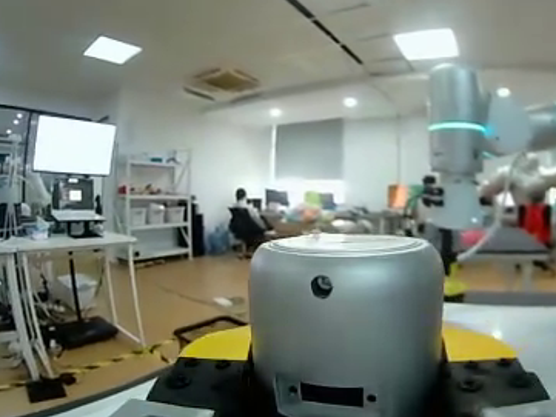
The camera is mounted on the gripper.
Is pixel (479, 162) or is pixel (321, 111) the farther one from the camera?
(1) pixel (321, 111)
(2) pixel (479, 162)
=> (1)
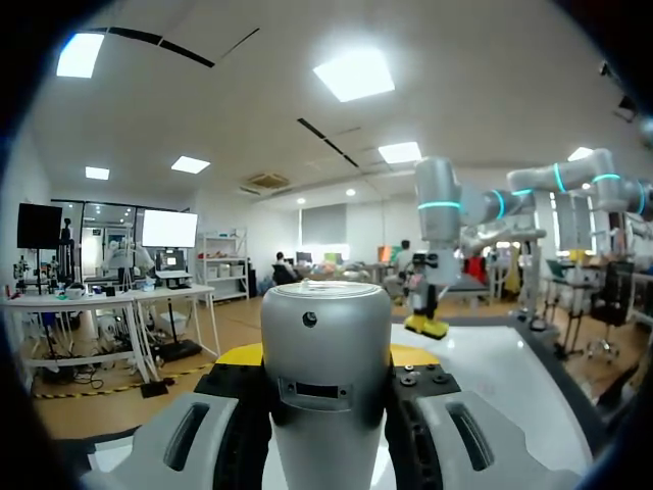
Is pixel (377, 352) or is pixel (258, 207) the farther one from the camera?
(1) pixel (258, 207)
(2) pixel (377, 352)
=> (1)
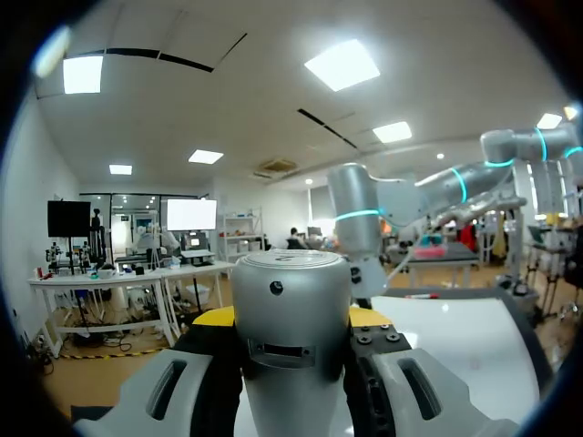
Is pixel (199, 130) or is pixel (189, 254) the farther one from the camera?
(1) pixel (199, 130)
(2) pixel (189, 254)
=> (1)
